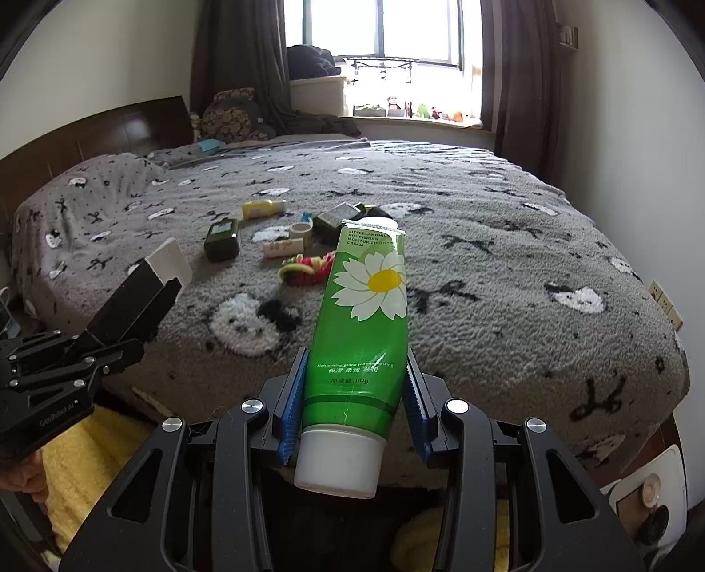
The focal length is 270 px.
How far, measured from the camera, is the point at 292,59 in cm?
135.1

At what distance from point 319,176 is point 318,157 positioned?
0.862 feet

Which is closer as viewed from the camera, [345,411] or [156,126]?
[345,411]

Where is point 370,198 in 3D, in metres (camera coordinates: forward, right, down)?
(0.510, 0.034, -0.169)

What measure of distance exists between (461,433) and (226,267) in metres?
0.332

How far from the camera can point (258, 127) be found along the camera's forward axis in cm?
153.6

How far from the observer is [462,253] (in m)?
0.336

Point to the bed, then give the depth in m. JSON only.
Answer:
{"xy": [508, 281], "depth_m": 0.285}

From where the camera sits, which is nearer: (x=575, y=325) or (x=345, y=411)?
(x=345, y=411)

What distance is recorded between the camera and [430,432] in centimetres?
7.1

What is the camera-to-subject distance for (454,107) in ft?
6.250

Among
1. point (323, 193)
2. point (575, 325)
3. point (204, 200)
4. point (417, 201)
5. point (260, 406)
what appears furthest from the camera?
point (204, 200)

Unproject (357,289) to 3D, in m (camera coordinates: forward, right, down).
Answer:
(0.133, 0.002, 0.002)

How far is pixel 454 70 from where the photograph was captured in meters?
1.713

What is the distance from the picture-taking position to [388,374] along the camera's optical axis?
0.326 ft

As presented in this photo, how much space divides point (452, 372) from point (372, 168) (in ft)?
2.088

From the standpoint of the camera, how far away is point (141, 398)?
0.282m

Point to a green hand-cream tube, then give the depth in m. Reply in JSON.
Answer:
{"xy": [364, 325], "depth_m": 0.116}

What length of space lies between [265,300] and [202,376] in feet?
0.332
